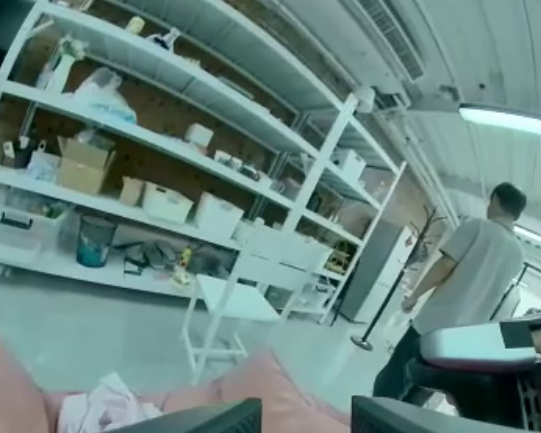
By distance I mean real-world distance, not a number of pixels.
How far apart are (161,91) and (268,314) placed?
1.864 meters

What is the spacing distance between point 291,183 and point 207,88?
112.6cm

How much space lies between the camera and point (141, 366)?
1007mm

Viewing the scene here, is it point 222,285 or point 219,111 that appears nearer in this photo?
point 222,285

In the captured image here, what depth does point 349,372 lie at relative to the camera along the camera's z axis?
1.677 metres

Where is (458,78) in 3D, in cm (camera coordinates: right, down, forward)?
(182.4, -155.3, 190.2)

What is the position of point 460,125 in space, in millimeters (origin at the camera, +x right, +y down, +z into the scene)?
(2301, -1292, 2424)

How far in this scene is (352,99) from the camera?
1.883 m

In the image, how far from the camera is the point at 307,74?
1.652m

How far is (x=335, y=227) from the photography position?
7.255 feet

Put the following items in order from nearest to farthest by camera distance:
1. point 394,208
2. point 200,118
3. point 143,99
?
1. point 143,99
2. point 200,118
3. point 394,208

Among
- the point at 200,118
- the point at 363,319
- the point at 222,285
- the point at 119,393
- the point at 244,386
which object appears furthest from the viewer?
the point at 363,319

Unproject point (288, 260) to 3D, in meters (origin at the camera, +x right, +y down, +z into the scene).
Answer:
(0.079, 0.195, 1.044)

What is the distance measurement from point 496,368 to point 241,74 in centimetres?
243.0

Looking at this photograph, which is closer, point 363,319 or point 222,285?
point 222,285

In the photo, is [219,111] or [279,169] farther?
[279,169]

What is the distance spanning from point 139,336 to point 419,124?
394.1 centimetres

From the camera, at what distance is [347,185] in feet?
7.166

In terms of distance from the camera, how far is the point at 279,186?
1888 mm

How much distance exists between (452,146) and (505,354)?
392.8 centimetres

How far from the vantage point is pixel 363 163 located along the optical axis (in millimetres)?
2241

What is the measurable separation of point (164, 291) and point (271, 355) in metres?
1.279

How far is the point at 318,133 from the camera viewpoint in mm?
2546
